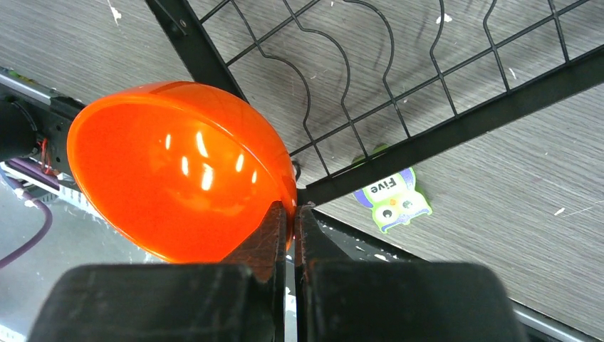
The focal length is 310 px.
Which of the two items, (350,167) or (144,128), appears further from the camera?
(350,167)

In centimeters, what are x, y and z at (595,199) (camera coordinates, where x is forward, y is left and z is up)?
(24.5, -23.8, -1.9)

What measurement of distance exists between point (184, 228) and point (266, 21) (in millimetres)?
177

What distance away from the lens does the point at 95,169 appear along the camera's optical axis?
0.503 ft

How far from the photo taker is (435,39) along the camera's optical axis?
216 millimetres

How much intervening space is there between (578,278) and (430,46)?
0.245m

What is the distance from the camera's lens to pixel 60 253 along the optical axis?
0.420m

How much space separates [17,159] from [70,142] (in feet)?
1.100

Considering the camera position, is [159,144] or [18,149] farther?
[18,149]

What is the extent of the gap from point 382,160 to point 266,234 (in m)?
0.147

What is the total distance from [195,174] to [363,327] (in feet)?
0.548

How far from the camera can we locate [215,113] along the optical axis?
11.8cm

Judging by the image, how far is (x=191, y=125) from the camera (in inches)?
6.55

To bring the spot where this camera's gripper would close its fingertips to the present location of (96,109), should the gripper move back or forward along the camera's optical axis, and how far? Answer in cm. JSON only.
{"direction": "back", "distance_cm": 2.8}

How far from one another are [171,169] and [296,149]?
11.1 cm

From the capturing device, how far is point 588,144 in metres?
0.231

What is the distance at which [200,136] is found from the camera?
17.1cm

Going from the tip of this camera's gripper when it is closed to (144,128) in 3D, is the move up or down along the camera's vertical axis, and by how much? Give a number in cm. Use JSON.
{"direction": "up", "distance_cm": 4.2}

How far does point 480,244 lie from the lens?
0.281 m

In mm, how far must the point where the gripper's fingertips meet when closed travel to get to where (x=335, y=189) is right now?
87

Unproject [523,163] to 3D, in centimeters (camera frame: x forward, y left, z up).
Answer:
(24.7, -18.3, 0.9)

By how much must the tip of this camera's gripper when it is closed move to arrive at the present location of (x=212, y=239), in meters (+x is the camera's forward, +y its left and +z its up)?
(0.032, 0.048, -0.020)

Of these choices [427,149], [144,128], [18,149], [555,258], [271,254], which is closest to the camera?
[271,254]

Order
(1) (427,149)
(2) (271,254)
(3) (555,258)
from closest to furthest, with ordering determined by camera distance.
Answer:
(2) (271,254) → (1) (427,149) → (3) (555,258)

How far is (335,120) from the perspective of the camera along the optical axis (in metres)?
0.269

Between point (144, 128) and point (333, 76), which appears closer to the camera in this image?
point (144, 128)

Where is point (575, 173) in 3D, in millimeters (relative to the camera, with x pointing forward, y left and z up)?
(241, -219, 1)
